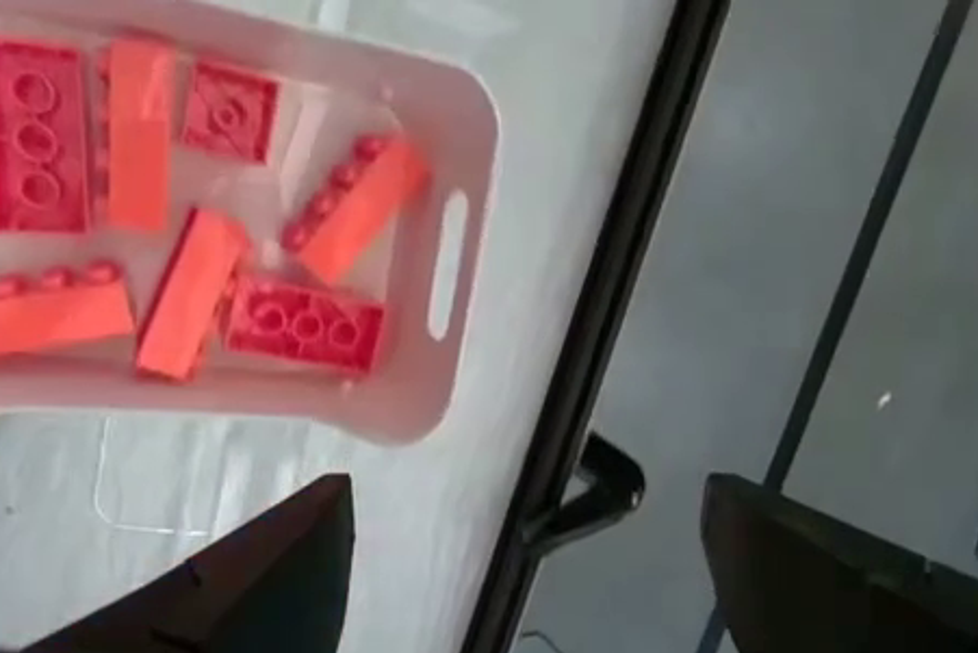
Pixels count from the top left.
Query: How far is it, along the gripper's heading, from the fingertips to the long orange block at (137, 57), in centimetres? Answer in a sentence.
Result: Depth-wise, along the approach, the long orange block at (137, 57) lies in front of the fingers by 16.1 centimetres.
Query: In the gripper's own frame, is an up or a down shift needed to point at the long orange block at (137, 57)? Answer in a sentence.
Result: In the end effector's frame, the vertical direction toward the long orange block at (137, 57) is up.
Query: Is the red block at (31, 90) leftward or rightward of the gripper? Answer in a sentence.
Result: To reach the red block at (31, 90), the hand has to go left.
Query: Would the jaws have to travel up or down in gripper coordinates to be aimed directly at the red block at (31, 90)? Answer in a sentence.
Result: In the gripper's own frame, pointing straight at the red block at (31, 90) requires the gripper to move up.
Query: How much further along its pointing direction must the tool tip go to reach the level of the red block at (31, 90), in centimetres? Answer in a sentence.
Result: The approach depth from the fingertips to the red block at (31, 90) is about 16.3 centimetres.
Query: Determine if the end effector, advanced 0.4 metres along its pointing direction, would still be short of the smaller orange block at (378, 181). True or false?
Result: False
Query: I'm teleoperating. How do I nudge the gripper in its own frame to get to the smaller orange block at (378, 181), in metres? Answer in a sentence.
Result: The fingertips will meet the smaller orange block at (378, 181) after a gripper-frame move of 0.040 metres to the left, 0.035 metres up and 0.206 metres forward.
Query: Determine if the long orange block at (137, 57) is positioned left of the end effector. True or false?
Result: True
